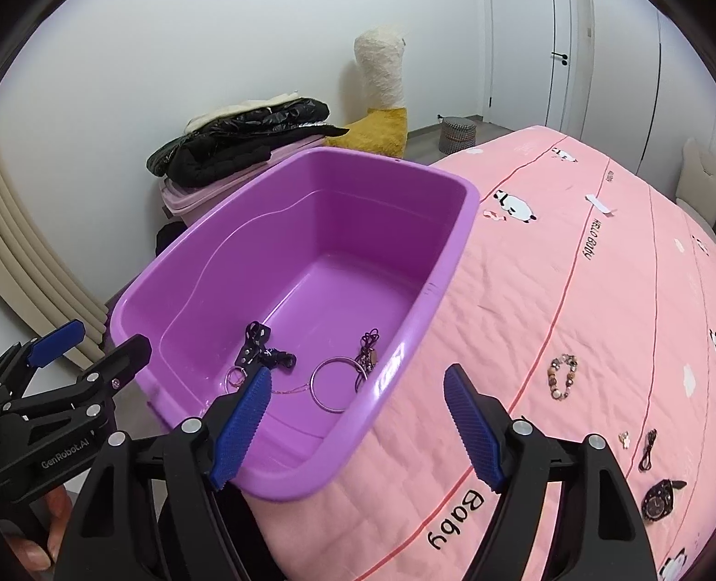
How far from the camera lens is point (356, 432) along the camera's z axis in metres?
0.13

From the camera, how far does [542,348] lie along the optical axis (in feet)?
1.12

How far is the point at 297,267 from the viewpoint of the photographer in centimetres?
44.0

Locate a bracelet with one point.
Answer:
(562, 375)

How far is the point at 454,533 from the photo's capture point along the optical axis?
0.21m

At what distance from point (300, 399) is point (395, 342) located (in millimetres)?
212

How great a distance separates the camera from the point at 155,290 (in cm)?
23.3

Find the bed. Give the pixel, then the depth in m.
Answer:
(562, 274), 0.423 m

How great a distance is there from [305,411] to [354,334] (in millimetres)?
124

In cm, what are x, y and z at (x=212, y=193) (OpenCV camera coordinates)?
(-49.6, -33.8, 83.4)

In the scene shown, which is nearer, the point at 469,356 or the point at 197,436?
the point at 197,436

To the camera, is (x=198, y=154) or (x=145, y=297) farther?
(x=198, y=154)

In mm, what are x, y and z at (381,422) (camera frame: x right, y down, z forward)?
(27, 155, 305)

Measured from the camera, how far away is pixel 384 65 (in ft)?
3.73

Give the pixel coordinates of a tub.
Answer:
[452, 229]

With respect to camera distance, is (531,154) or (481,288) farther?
(531,154)

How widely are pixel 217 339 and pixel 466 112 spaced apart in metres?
3.04

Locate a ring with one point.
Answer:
[334,385]

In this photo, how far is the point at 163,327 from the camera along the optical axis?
0.25m

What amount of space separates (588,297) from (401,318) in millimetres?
361

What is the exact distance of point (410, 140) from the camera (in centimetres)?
202.3
